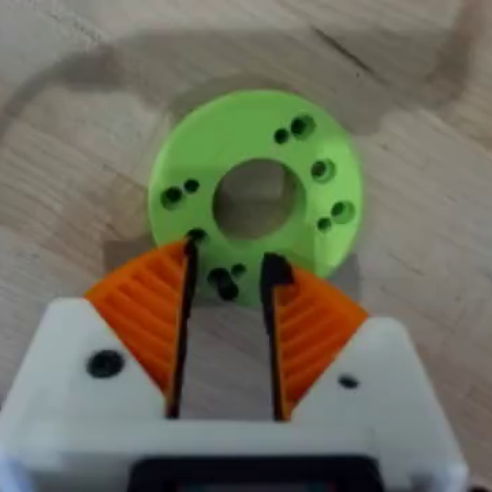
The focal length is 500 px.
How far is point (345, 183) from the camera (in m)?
0.20
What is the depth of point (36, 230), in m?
0.21
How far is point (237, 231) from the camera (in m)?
0.21
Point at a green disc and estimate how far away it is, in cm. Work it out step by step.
Position in the image: (248, 123)
Endpoints: (152, 234), (356, 154)
Span in pixels = sqrt((356 - 152)^2 + (234 - 154)^2) = 219 px
True span ≈ 8.7 cm
Depth = focal length * true span / span in pixels = 500 * 8.7 / 219 = 19.9 cm
